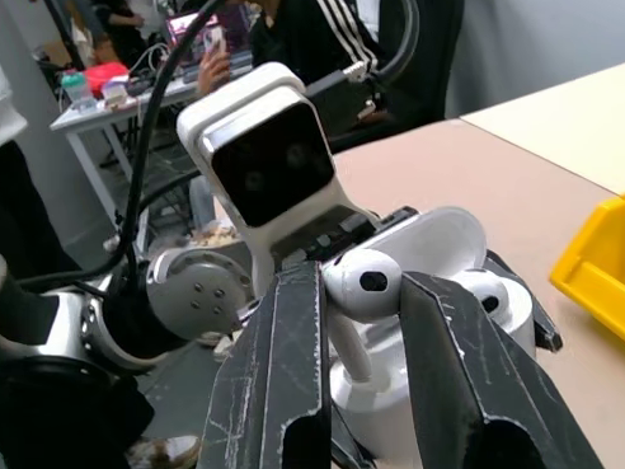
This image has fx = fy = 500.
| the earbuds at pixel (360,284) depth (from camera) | 97 millimetres |
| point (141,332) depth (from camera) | 303 millimetres |
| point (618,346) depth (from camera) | 310 millimetres |
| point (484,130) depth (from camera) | 695 millimetres |
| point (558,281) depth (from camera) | 339 millimetres |
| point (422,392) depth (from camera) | 78 millimetres |
